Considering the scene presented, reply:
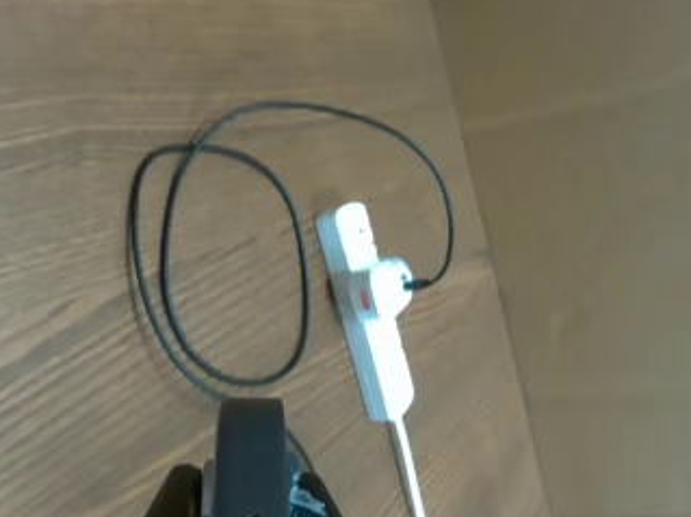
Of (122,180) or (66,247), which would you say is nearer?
(66,247)

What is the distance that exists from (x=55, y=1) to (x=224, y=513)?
1.468 ft

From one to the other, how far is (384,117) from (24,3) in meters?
0.462

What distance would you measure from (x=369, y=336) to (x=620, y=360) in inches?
17.98

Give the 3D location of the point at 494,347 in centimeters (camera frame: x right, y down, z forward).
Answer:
(19.7, 12.0, 98.5)

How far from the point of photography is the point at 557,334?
1.001 metres

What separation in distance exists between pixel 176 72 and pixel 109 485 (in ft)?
0.992

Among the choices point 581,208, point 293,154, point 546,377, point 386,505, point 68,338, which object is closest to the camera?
point 68,338

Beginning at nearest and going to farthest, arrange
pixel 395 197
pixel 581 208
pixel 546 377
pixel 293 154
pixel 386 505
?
pixel 293 154
pixel 386 505
pixel 395 197
pixel 581 208
pixel 546 377

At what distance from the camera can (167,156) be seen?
50.5cm

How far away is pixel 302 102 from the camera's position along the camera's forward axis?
66.9 cm

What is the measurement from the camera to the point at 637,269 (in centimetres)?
93.1

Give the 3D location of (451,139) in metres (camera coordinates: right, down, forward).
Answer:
(0.138, -0.160, 0.969)

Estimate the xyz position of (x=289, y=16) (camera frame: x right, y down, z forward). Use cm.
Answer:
(-5.6, -23.3, 67.3)

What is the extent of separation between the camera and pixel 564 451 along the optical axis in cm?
103.6

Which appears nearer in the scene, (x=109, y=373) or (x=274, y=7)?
(x=109, y=373)

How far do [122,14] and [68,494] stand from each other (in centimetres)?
32.7

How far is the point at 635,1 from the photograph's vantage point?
0.864 meters

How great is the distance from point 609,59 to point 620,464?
20.98 inches

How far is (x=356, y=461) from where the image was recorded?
0.657 m

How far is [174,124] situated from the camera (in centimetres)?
51.4

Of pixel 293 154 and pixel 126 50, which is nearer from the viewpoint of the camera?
pixel 126 50

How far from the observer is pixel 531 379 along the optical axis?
3.391ft
